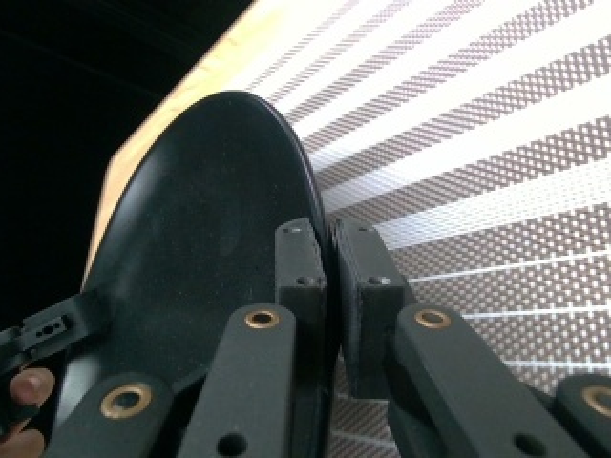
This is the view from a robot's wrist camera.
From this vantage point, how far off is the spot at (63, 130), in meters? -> Approx. 1.129 m.
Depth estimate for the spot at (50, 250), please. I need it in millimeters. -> Approx. 1066 mm.
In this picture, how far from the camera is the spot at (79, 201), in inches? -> Approx. 44.5 in.
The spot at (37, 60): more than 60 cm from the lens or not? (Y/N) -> Y.
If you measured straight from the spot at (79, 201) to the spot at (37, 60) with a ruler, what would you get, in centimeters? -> Approx. 40.4 cm.
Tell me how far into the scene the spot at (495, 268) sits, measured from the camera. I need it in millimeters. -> Approx. 119 mm.
